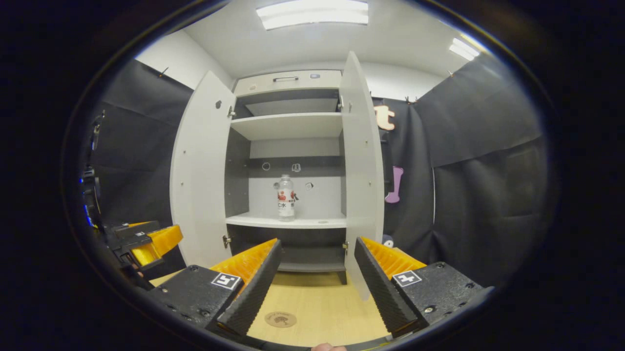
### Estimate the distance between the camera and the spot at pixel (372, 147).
0.286 meters.

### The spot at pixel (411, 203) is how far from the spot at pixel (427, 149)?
0.515 meters.

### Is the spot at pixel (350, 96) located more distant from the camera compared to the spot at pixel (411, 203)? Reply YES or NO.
NO.

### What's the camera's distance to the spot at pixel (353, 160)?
0.439 meters.

